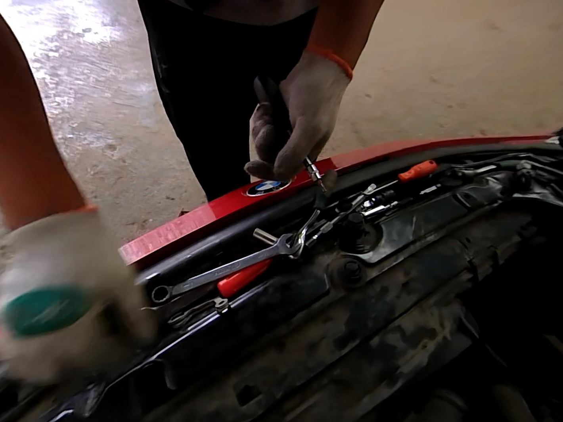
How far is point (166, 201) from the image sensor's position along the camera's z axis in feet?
4.079

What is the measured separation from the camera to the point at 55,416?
0.241m

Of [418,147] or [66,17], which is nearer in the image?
[418,147]

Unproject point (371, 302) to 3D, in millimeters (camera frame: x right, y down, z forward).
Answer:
(112, 113, 326)

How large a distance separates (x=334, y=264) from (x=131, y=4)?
283.3 centimetres

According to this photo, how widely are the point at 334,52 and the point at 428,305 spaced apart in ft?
1.072

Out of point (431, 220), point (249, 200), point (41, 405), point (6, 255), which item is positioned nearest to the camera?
point (41, 405)

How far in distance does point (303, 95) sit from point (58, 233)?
0.266m

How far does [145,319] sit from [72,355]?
0.061 meters

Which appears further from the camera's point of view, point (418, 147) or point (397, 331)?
point (418, 147)

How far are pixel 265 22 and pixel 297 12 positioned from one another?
2.26 inches

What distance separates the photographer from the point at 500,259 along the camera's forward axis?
0.387 meters

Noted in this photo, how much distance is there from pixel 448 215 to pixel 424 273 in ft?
0.324

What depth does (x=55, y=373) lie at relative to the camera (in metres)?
0.210

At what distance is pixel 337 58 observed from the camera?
290mm

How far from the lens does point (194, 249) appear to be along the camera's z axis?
1.129 feet

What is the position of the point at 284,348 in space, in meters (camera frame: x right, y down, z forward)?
(0.003, 0.155, 0.296)

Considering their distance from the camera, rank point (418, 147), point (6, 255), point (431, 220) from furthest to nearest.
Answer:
point (6, 255), point (418, 147), point (431, 220)

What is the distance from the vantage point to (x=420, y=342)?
1.024ft

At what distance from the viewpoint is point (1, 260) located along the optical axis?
3.590 feet

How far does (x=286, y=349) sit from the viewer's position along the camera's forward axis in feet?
0.968

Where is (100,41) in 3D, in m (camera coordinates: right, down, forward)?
(-1.254, -1.177, 1.827)

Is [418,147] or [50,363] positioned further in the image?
[418,147]
